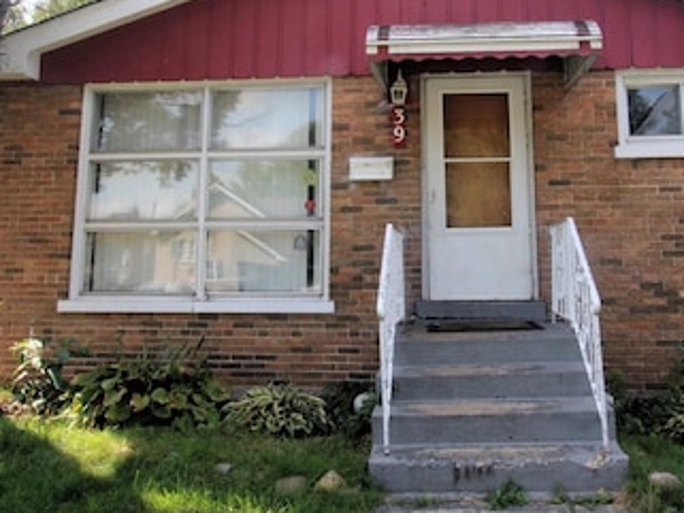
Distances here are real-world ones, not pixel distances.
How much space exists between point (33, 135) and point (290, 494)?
465 cm

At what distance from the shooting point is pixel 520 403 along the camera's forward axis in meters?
4.58

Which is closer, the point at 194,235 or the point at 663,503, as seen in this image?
the point at 663,503

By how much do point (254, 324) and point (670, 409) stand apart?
3.71m

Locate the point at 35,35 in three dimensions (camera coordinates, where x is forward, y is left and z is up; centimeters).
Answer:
(637, 295, 217)

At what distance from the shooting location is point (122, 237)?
6.63m

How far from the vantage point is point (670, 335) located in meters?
5.50

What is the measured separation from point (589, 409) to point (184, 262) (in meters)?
4.04

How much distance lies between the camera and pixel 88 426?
5562 mm

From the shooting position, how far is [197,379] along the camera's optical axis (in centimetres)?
590

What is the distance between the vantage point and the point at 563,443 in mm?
4304

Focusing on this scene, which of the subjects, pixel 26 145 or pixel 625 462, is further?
pixel 26 145

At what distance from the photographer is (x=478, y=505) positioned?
13.0 feet

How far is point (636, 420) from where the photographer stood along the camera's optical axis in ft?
16.4

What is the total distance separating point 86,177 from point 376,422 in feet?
13.0

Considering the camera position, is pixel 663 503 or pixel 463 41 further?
pixel 463 41

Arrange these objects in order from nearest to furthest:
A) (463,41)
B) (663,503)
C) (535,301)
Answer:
(663,503) < (463,41) < (535,301)

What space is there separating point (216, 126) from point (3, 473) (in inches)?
137

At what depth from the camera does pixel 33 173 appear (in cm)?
662

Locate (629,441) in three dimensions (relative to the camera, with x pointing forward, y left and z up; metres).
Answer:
(4.68, -2.18, -1.39)

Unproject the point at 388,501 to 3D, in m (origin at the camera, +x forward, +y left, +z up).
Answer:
(4.06, -0.31, -1.51)

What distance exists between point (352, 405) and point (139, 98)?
3766 millimetres

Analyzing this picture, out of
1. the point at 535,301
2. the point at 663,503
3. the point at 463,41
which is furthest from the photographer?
the point at 535,301
